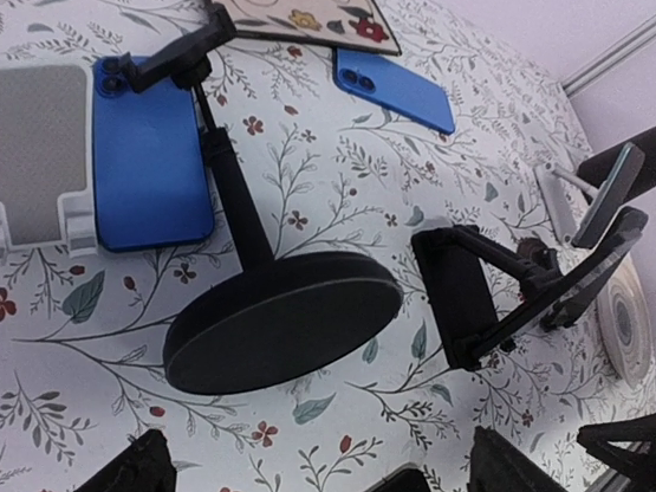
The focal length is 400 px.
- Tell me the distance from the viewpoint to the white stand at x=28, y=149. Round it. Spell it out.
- six inches
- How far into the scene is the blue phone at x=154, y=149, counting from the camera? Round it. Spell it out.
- nine inches
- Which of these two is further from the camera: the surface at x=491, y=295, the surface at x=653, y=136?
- the surface at x=653, y=136
